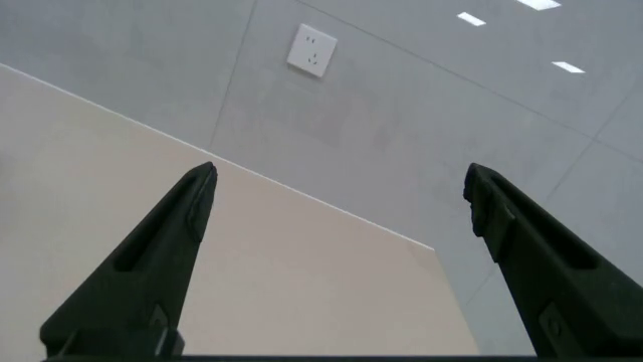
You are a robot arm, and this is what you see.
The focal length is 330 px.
Operator: Can you tell how far the point at (360,123) is from the camera (cm)? A rough figure will do. Reply in plain English.
Robot: I'd estimate 77 centimeters.
Operator: Determine the distance from the point at (360,123) to the point at (338,215). I need it in cm. A rough figure will do. Reply in plain English.
Robot: Around 22 centimeters, point to point.
Operator: distance the point at (231,28) and the point at (235,84)
I need it in cm. A rough figure will do. Reply in plain English.
Robot: About 12 centimeters, straight-line.
Operator: How far is the point at (338,215) from where the picture was taken (cm)? A rough figure will do. Reply in plain English.
Robot: Estimated at 76 centimeters.
